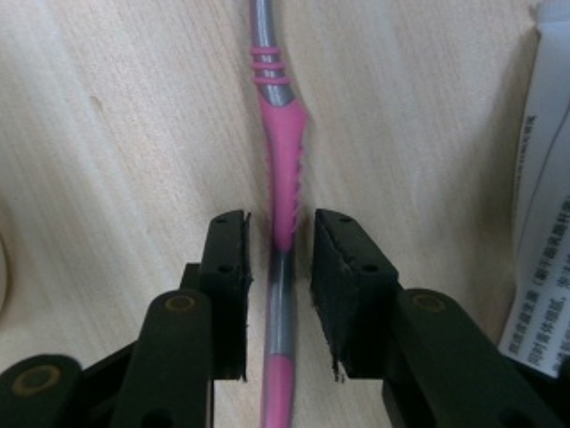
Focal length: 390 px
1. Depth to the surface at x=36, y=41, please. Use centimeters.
9.7 centimeters
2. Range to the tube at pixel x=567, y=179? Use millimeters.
88 millimeters
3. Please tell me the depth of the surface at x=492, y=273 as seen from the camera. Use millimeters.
117 millimeters
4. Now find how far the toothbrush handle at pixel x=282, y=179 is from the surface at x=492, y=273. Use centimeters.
6.8 centimeters
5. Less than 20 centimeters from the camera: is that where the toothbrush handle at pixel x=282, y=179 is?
Yes
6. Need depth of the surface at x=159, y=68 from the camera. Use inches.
3.9 inches
